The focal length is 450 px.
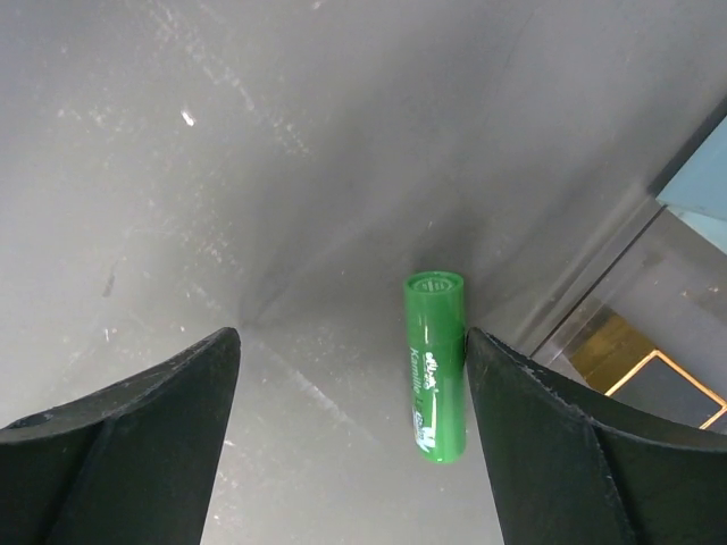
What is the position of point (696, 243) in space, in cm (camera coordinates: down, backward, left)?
(-1.1, -14.9, -11.3)

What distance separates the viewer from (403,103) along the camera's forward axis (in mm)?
132

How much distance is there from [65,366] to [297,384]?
84 millimetres

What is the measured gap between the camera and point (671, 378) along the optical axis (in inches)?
5.44

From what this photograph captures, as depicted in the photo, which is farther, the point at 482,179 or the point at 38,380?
the point at 38,380

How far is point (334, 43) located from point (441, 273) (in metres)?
0.077

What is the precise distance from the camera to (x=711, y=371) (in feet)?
0.550

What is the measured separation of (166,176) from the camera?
13.7cm

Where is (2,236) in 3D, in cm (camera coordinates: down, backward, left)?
(-1.3, -14.3, 11.7)

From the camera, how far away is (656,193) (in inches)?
5.64

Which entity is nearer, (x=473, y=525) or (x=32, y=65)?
(x=32, y=65)

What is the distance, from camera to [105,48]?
0.124 metres

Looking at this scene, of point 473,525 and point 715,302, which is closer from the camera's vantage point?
point 715,302

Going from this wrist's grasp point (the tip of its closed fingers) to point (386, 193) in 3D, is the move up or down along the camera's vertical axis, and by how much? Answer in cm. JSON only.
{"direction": "up", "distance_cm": 4.6}

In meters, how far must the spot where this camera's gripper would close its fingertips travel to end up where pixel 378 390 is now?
0.030

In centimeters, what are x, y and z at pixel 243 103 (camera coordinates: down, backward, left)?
(-5.1, -13.1, 3.5)

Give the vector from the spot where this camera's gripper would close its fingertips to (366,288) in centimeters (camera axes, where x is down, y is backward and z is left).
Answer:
(-1.6, -0.3, -0.5)

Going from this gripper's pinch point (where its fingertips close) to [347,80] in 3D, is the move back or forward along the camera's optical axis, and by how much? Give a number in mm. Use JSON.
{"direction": "back", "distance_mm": 20}

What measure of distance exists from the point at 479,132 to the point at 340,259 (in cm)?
5.9

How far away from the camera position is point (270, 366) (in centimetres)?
16.2

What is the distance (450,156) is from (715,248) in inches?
3.84

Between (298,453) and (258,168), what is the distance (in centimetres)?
11.1

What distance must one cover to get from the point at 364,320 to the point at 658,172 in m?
0.108

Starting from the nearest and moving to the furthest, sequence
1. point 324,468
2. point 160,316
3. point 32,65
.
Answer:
point 32,65
point 160,316
point 324,468

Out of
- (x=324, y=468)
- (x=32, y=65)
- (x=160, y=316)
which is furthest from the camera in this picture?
(x=324, y=468)

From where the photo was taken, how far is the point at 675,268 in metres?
0.152

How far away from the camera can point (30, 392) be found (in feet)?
0.536
